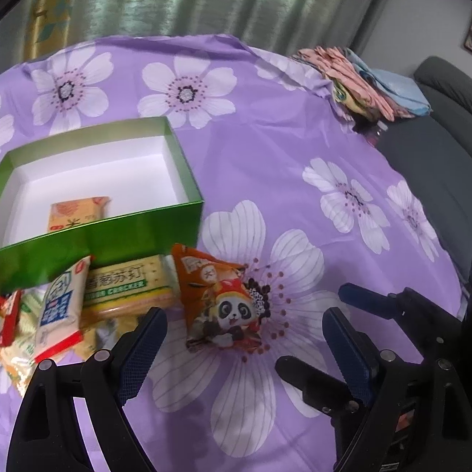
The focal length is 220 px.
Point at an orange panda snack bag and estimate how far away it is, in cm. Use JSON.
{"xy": [222, 317], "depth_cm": 14.2}
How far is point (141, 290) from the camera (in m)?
0.161
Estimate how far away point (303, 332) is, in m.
0.202
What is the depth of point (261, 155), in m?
0.362
